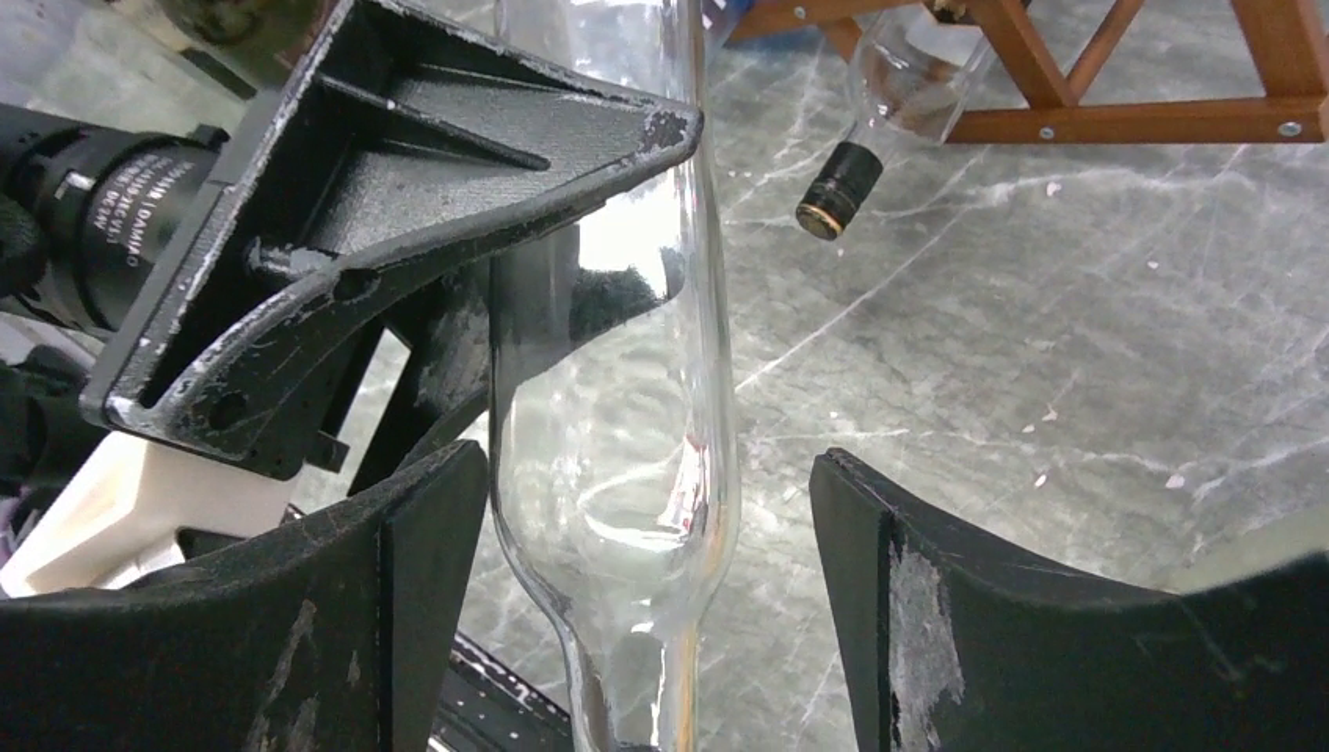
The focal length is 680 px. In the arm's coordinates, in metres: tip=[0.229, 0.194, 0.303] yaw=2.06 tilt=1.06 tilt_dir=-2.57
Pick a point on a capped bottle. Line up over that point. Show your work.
Capped bottle: at (831, 188)
Going straight down, the gripper lands at: (651, 458)
Error right in the image ≈ 0.057 m
Error up in the image ≈ 0.152 m
Image right, in the arm's axes = (cos(yaw), sin(yaw)) = (cos(2.06), sin(2.06)) = (-0.470, 0.883)
Image up, in the arm's axes = (-sin(yaw), cos(yaw)) = (-0.883, -0.470)
Move = error right × image right + error up × image up = 0.057 × (-0.470, 0.883) + 0.152 × (-0.883, -0.470) = (-0.161, -0.021) m
New position = tip + move = (0.229, 0.194) + (-0.161, -0.021) = (0.068, 0.173) m
Distance to move = √((-0.161)² + (-0.021)²) = 0.162 m
Already lined up (within 0.02 m)? 0.162 ≥ 0.02, so no
